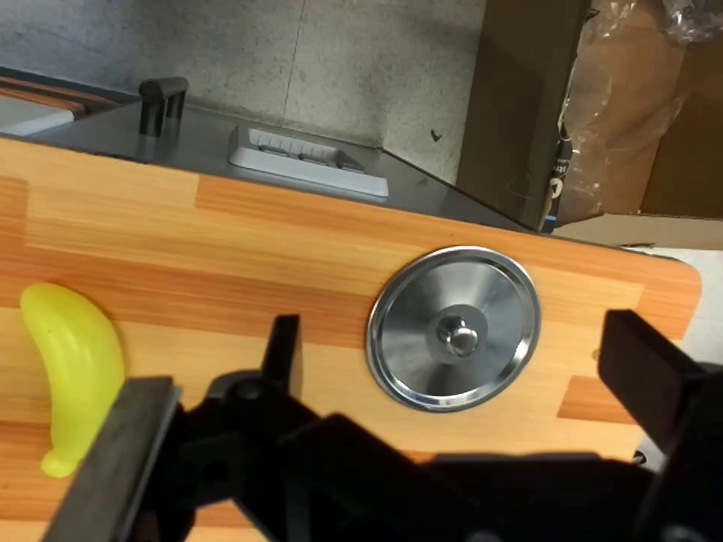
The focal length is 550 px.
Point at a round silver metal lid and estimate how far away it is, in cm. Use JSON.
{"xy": [455, 317], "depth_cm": 30.0}
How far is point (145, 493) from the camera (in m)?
0.09
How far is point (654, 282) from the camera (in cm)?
32.0
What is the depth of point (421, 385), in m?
0.31
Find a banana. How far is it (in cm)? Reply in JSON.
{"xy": [70, 328], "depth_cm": 24.1}
